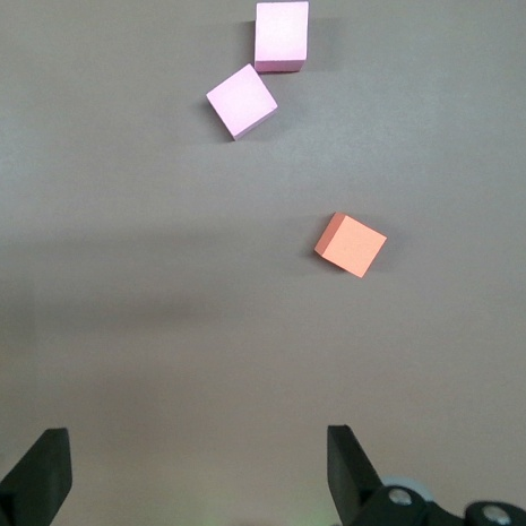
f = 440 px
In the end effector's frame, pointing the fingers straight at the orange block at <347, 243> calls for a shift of 161 mm to the right and 52 mm up.
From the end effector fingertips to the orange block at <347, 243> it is 419 mm.
